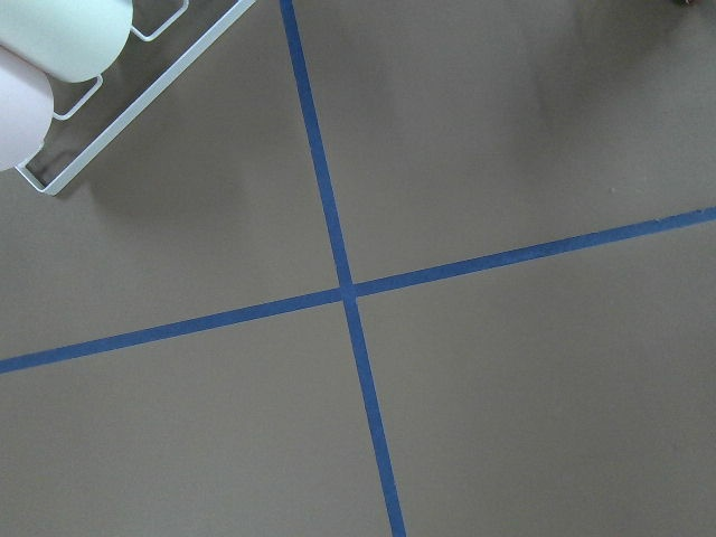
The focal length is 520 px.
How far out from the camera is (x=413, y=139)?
0.385 m

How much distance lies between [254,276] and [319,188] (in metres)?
0.081

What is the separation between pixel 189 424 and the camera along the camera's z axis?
0.383 metres

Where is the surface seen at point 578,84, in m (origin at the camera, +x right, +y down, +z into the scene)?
(0.162, -0.138, 0.383)

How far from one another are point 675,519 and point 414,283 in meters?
0.250

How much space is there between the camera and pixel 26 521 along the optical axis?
0.384 metres

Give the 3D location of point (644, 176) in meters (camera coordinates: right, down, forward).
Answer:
(0.209, -0.070, 0.379)

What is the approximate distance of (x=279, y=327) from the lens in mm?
383

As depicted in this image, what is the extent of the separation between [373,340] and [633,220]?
20.9 cm

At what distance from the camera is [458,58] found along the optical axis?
1.267 ft

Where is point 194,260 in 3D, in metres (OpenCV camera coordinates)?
(-0.122, -0.009, 0.387)

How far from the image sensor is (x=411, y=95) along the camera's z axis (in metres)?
0.386

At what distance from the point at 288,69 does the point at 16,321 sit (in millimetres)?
278

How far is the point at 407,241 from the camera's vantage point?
1.255 ft

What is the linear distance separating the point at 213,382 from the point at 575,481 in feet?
0.891

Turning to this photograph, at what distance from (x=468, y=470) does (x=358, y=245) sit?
18.1cm

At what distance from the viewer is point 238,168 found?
388 millimetres

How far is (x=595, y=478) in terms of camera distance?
372 mm
